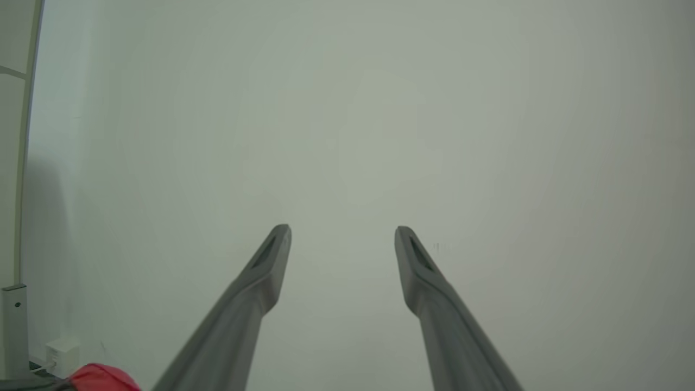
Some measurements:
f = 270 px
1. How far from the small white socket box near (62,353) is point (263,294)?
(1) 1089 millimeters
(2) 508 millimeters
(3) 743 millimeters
(1)
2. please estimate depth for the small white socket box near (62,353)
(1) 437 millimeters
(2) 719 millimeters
(2)
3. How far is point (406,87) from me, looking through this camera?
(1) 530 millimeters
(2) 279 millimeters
(1)
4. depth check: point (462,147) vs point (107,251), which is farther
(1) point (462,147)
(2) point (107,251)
(2)
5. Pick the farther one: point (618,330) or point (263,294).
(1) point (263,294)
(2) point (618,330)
(2)
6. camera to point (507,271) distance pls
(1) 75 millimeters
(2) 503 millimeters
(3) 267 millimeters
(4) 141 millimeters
(2)
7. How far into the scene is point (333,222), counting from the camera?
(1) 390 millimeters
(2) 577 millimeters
(2)
